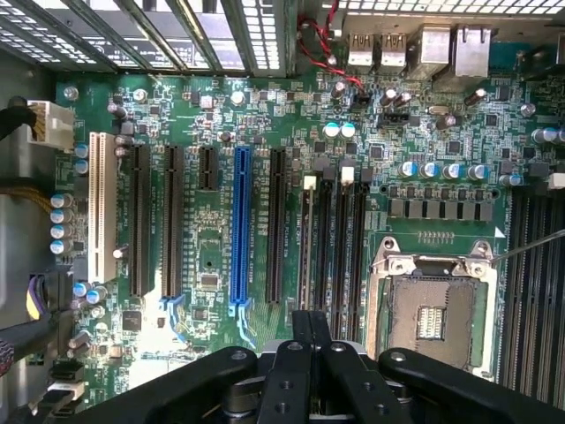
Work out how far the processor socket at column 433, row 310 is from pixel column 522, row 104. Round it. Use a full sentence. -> The vector from the processor socket at column 433, row 310 to pixel column 522, row 104 has a length of 5 inches.
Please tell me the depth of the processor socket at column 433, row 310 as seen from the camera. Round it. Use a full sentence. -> From the viewpoint of this photo, the processor socket at column 433, row 310 is 8 inches away.
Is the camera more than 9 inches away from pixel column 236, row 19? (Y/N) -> N
